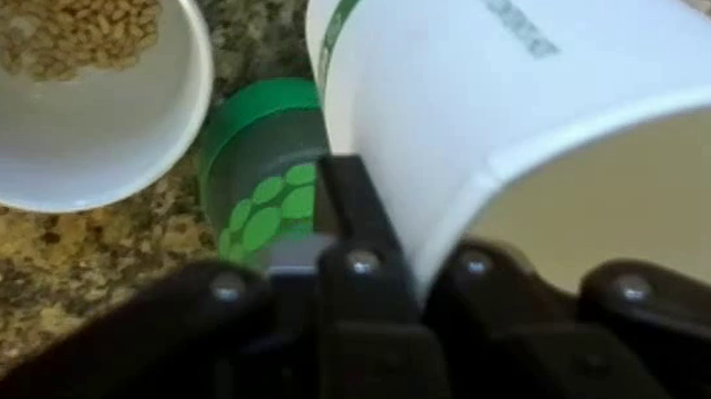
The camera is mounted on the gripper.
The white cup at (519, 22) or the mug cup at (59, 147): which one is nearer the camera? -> white cup
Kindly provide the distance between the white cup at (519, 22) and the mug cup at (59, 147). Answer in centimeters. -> 29.5
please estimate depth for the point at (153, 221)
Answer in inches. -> 19.8
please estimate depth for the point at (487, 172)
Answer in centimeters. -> 13.3
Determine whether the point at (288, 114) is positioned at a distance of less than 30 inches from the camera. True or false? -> True
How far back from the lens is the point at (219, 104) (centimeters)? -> 47.0
